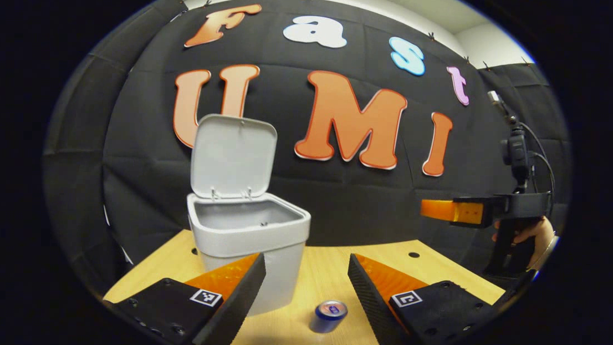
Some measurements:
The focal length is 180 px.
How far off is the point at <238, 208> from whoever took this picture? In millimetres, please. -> The depth is 411 millimetres.
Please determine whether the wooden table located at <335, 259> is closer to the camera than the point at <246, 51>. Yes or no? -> No.
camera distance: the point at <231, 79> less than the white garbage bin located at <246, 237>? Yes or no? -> No.
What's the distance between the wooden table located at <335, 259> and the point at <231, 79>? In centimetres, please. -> About 78.6 centimetres apart.
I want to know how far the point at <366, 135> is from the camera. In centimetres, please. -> Approximately 53.4 centimetres.
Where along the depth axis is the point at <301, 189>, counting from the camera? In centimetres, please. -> 56.2 centimetres, roughly.
